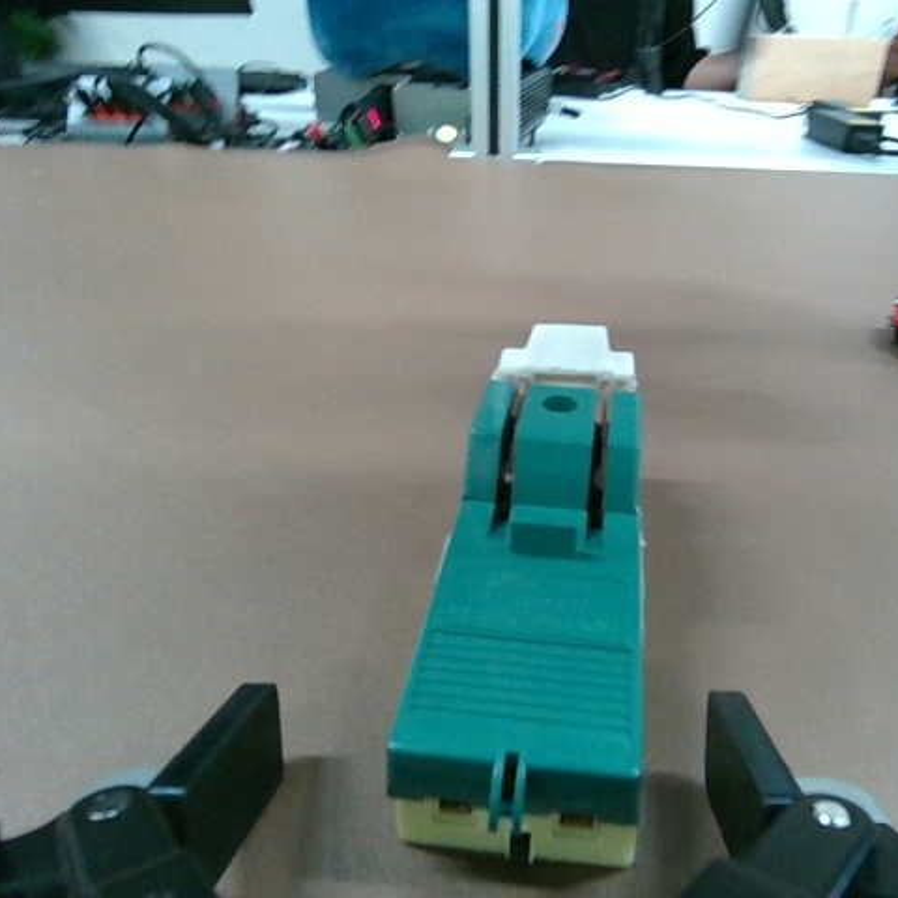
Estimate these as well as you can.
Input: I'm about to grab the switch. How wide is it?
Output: 42 mm
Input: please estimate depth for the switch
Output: 142 mm
